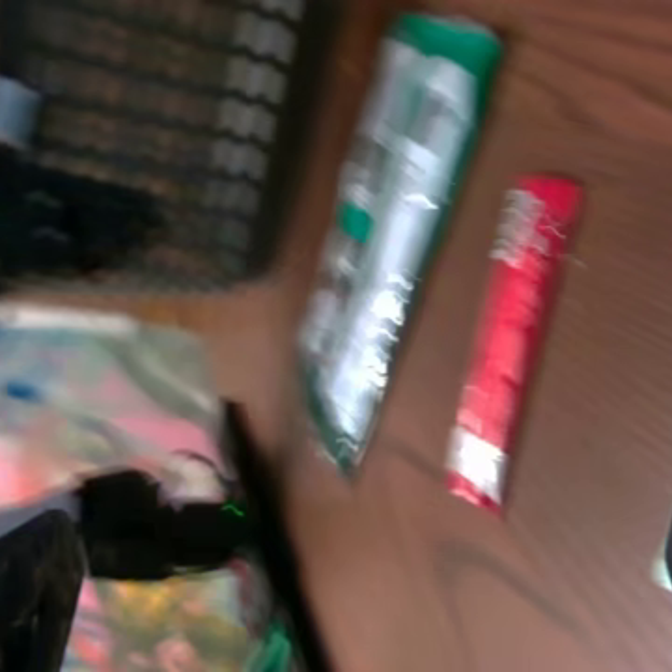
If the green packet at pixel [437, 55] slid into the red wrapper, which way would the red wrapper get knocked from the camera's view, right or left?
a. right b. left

a.

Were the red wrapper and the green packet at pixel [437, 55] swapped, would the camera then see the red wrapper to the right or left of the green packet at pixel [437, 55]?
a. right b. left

b.

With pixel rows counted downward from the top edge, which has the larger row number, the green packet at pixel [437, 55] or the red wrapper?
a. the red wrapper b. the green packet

a.

